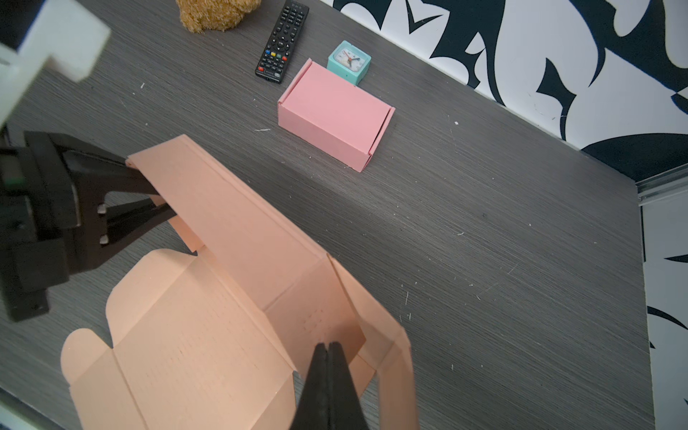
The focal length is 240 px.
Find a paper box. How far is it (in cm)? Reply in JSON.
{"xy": [220, 320], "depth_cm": 20.8}
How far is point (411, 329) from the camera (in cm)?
31.1
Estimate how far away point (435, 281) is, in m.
0.34
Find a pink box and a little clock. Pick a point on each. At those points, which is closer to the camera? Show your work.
Pink box: pixel (328, 111), depth ≈ 35.4 cm
Little clock: pixel (347, 61), depth ≈ 42.2 cm
Compare the depths: 35.4 < 42.2
Closer: pink box
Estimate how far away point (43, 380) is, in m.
0.23
